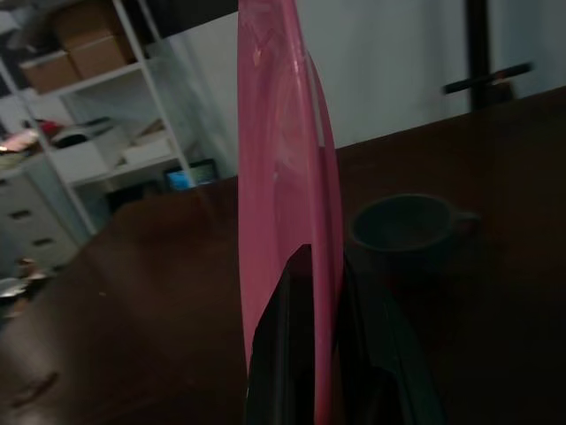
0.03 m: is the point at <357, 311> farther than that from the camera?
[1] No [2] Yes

[2] Yes

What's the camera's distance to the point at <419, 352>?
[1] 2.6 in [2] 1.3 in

[1] 2.6 in

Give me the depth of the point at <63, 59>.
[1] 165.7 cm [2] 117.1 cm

[2] 117.1 cm

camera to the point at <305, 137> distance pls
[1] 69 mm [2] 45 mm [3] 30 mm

[1] 69 mm

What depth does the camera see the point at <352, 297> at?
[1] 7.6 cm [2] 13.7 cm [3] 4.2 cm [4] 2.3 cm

[1] 7.6 cm

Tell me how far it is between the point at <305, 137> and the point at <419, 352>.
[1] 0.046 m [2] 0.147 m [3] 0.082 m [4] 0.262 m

[1] 0.046 m

